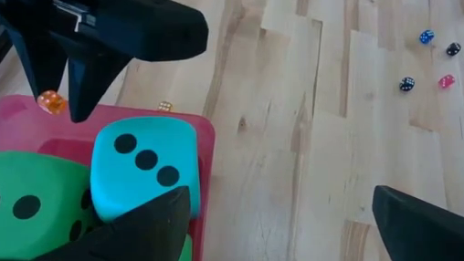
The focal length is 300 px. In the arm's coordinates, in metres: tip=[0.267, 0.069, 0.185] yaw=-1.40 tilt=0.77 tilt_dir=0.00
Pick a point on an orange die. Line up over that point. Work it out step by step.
Orange die: pixel (50, 100)
Where the gripper would land: (235, 243)
Gap right in the picture ≈ -0.154 m
Gap up in the picture ≈ 0.095 m
Picture right, in the arm's axes = (cos(yaw), sin(yaw)) = (cos(-1.40), sin(-1.40)) = (0.170, -0.985)
Picture up, in the arm's axes = (-sin(yaw), cos(yaw)) = (0.985, 0.170)
Move = gap right × picture right + gap up × picture up = -0.154 × (0.170, -0.985) + 0.095 × (0.985, 0.170) = (0.067, 0.168) m
New position = tip + move = (0.267, 0.069) + (0.067, 0.168) = (0.334, 0.237) m
Length of the move = √(0.067² + 0.168²) = 0.181 m
Already lined up (within 0.02 m)? 0.181 ≥ 0.02, so no
